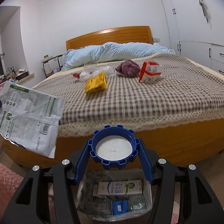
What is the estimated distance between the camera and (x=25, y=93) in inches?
6.41

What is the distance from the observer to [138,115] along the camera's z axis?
9.20 inches

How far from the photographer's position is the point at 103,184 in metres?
0.406

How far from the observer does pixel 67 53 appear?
4.489 feet

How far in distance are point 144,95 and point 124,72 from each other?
0.224 meters

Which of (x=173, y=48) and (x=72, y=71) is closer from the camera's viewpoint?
(x=72, y=71)

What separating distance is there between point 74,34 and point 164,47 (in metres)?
1.846

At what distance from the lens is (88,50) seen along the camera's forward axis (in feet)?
3.784

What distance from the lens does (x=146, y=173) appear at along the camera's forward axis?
7.0 cm

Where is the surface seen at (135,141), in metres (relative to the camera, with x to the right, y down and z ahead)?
(0.024, 0.030, 0.104)

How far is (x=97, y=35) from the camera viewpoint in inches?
66.40

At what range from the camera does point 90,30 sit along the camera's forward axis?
1.663m

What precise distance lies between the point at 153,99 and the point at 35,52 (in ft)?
7.706

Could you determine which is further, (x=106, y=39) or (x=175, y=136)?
(x=106, y=39)

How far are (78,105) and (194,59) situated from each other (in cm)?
172.9

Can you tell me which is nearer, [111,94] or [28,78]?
[111,94]

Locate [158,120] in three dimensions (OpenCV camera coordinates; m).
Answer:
(0.106, 0.020, 0.228)
